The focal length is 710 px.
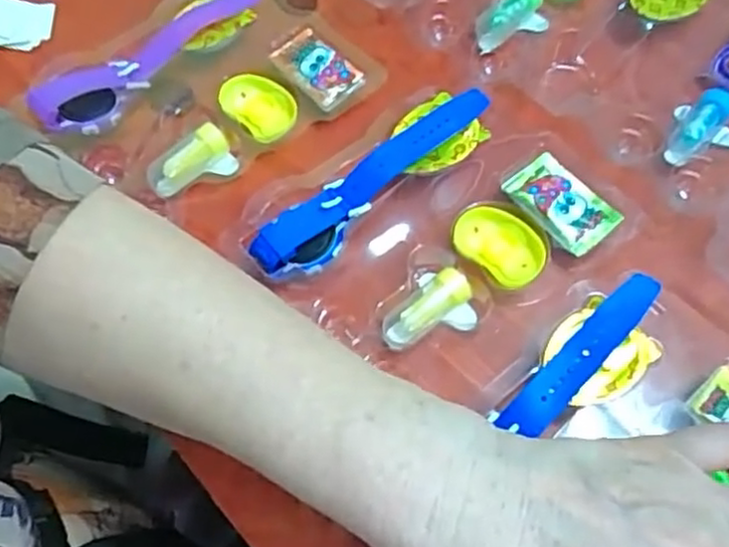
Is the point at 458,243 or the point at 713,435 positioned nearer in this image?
the point at 713,435

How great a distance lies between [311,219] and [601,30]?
20.3 centimetres

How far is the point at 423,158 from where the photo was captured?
362 mm

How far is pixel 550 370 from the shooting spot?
312mm

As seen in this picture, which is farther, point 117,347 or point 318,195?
point 318,195

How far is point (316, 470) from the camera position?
0.732 feet

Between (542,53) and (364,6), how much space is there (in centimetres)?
11.2

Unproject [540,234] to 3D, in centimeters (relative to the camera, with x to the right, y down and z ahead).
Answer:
(8.8, -2.0, 35.4)

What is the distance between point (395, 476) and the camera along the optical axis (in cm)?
22.0

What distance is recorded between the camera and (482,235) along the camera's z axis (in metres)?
0.353

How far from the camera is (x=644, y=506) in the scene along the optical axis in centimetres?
23.0

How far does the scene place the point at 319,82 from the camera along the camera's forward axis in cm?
39.5

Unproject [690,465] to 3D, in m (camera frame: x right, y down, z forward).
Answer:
(0.114, 0.067, 0.248)

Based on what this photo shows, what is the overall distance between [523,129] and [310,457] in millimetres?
232

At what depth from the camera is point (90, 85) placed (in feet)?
1.294

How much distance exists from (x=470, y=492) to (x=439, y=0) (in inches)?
11.83

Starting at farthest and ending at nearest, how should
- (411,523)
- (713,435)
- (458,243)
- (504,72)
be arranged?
(504,72) → (458,243) → (713,435) → (411,523)

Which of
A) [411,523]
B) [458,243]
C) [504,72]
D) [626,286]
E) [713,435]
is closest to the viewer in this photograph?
[411,523]

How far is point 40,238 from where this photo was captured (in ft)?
0.780

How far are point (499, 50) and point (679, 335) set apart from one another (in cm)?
18.5

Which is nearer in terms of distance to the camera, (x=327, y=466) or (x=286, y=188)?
(x=327, y=466)

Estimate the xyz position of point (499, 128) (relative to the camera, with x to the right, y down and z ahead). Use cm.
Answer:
(7.2, -7.7, 37.8)

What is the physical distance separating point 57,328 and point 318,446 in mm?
98
